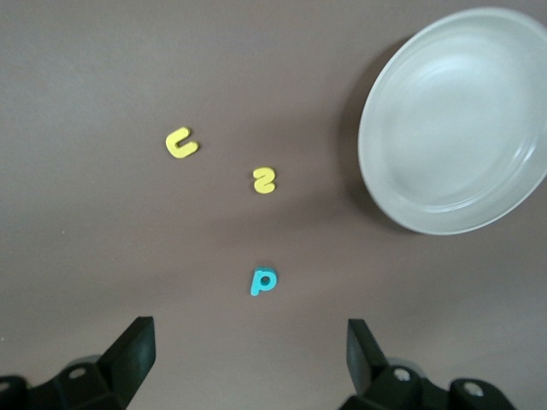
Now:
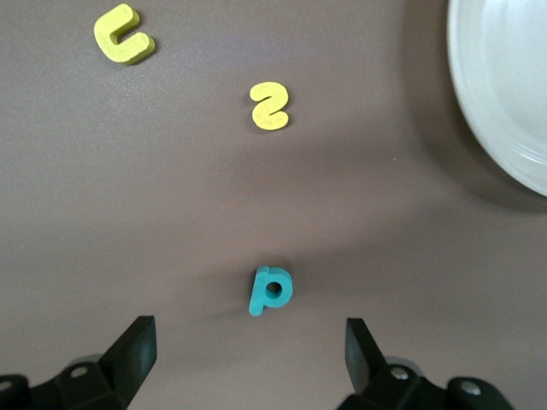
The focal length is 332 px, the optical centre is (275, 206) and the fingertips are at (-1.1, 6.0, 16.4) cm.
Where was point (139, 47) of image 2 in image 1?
[191, 150]
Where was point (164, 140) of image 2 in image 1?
[202, 199]
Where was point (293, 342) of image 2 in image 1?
[277, 311]
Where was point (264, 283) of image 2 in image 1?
[259, 276]
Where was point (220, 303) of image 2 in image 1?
[232, 288]
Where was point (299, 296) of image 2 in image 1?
[280, 284]
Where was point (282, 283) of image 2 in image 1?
[270, 276]
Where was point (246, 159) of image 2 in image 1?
[249, 208]
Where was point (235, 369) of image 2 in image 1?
[241, 327]
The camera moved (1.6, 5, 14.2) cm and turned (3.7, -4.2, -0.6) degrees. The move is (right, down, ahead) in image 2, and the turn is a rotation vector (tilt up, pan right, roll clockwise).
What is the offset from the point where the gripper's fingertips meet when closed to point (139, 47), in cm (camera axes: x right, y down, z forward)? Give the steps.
In image 1: (191, 150)
Lens distortion: small
With the camera's turn undone = (191, 150) rotated by (-3.7, 4.2, 0.6) degrees = (218, 172)
Parallax in y = 172 - 47 = 125 px
Pixels from centre = 172 - 206 = -34 px
Depth = (focal length × move down - pixels from centre × move ahead) / parallax = (332 × 5 - (-34) × 14.2) / 125 = (1660 - (-482.8)) / 125 = 2142.8 / 125 = 17.1 cm
Right of the camera = (x - centre x) × depth / focal length = (139 - 275) × 17.1 / 332 = -7.0 cm
Down from the camera = (y - centre y) × depth / focal length = (47 - 206) × 17.1 / 332 = -8.2 cm
Offset = (right, down, depth) - fingertips = (-7.0, -8.2, 17.1) - (-1.1, 6.0, 16.4) = (-5.9, -14.2, 0.7) cm
Is that point where the fingertips would close? no
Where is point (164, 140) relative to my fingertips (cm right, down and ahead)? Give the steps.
In image 1: (202, 199)
Lens distortion: small
With the camera's turn undone = (202, 199) rotated by (-3.7, 4.2, 0.6) degrees = (227, 220)
Parallax in y = 220 - 140 = 80 px
Pixels from centre = 220 - 206 = 14 px
Depth = (focal length × move down - pixels from centre × move ahead) / parallax = (332 × 5 - 14 × 14.2) / 80 = (1660 - 198.8) / 80 = 1461.2 / 80 = 18.3 cm
Right of the camera = (x - centre x) × depth / focal length = (164 - 275) × 18.3 / 332 = -6.1 cm
Down from the camera = (y - centre y) × depth / focal length = (140 - 206) × 18.3 / 332 = -3.6 cm
Offset = (right, down, depth) - fingertips = (-6.1, -3.6, 18.3) - (-1.1, 6.0, 16.4) = (-5.0, -9.6, 1.9) cm
Is that point where the fingertips would close? no
